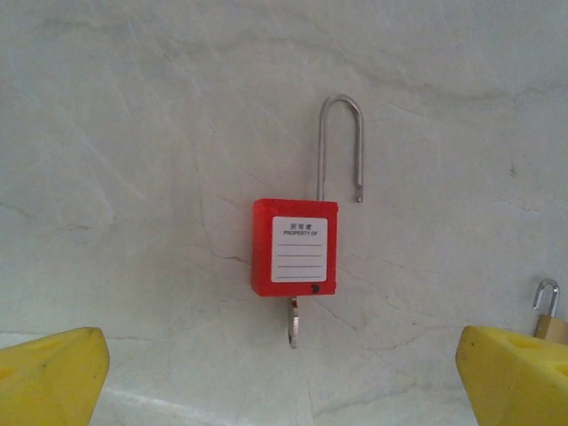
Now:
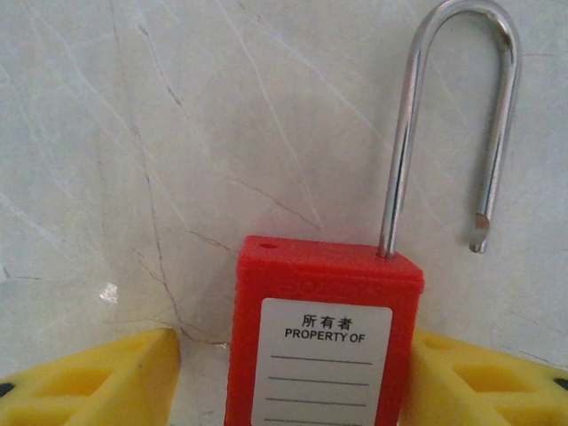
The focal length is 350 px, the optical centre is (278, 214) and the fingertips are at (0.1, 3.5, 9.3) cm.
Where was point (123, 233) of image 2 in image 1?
[182, 195]
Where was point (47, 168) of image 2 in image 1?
[145, 161]
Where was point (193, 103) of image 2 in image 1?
[221, 132]
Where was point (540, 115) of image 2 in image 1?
[373, 143]
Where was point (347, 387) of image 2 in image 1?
[312, 257]
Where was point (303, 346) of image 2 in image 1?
[292, 239]
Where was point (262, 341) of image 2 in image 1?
[273, 237]
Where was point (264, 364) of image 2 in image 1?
[275, 249]
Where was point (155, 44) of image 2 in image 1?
[204, 105]
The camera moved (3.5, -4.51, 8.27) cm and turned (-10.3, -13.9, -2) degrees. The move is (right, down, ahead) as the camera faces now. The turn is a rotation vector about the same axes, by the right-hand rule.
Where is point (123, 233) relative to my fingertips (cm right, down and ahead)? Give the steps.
Same point in image 1: (182, 195)
Lens distortion: small
With the camera's turn undone = (182, 195) rotated by (10.3, 13.9, 2) degrees = (270, 130)
Disparity in x = 270 − 123 = 147 px
Pixels from centre = 270 − 278 = -8 px
Depth = (focal length × move right − pixels from centre × move ahead) / disparity = (350 × 3.5 − (-8) × 8.27) / 147 = (1225 − (-66.16)) / 147 = 1291.16 / 147 = 8.8 cm
Right of the camera = (x − centre x) × depth / focal length = (123 − 278) × 8.8 / 350 = -3.9 cm
Down from the camera = (y − centre y) × depth / focal length = (233 − 214) × 8.8 / 350 = 0.5 cm
Offset = (right, down, depth) − fingertips = (-3.9, 0.5, 8.8) − (0.1, 3.5, 9.3) = (-4.0, -3.0, -0.5) cm
Between the fingers? no
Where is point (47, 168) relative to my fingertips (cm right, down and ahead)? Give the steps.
Same point in image 1: (145, 161)
Lens distortion: small
With the camera's turn undone = (145, 161) rotated by (10.3, 13.9, 2) degrees = (235, 96)
Disparity in x = 235 − 47 = 188 px
Pixels from centre = 235 − 278 = -43 px
Depth = (focal length × move right − pixels from centre × move ahead) / disparity = (350 × 3.5 − (-43) × 8.27) / 188 = (1225 − (-355.61)) / 188 = 1580.61 / 188 = 8.4 cm
Right of the camera = (x − centre x) × depth / focal length = (47 − 278) × 8.4 / 350 = -5.5 cm
Down from the camera = (y − centre y) × depth / focal length = (168 − 214) × 8.4 / 350 = -1.1 cm
Offset = (right, down, depth) − fingertips = (-5.5, -1.1, 8.4) − (0.1, 3.5, 9.3) = (-5.6, -4.6, -0.9) cm
Between the fingers? no
